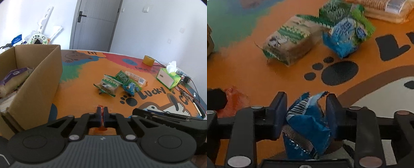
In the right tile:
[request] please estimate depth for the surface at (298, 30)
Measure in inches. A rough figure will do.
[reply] Approx. 10 inches
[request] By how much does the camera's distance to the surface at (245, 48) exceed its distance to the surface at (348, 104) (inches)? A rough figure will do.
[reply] Approx. 5 inches
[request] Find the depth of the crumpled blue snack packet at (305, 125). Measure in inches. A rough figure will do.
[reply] Approx. 5 inches
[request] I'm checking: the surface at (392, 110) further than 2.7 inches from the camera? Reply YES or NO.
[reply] YES
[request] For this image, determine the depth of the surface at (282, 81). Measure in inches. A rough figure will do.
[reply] Approx. 9 inches
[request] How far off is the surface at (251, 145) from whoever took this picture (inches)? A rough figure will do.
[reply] Approx. 3 inches
